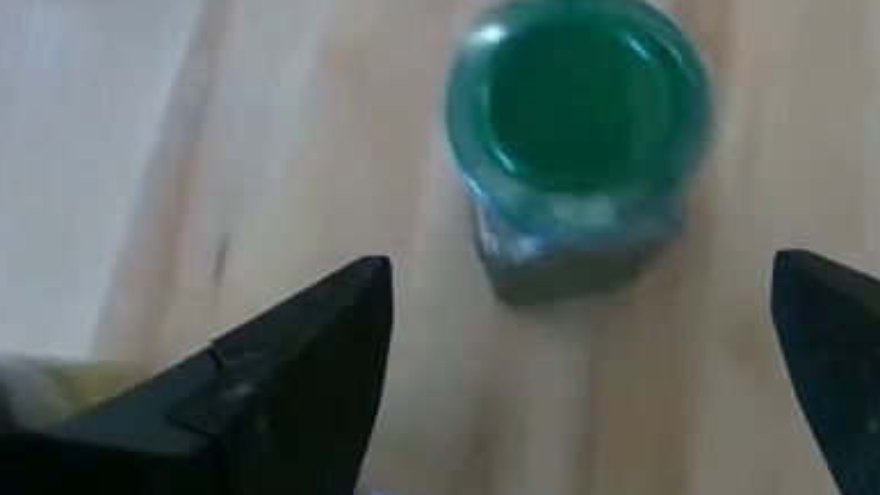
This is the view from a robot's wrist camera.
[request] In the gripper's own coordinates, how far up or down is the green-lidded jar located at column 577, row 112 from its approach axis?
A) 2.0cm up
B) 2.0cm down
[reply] A) 2.0cm up
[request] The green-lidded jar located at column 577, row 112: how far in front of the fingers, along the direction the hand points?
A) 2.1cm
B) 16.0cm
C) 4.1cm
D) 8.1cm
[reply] A) 2.1cm
